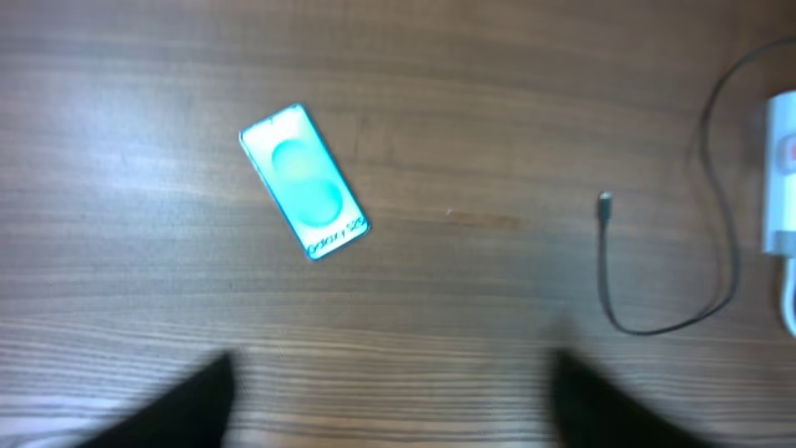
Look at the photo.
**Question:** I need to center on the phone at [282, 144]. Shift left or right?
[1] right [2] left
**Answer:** 2

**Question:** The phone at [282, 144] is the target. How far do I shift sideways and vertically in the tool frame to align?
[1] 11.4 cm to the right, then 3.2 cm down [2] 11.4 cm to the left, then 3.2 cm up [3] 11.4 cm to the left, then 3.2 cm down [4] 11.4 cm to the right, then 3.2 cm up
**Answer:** 3

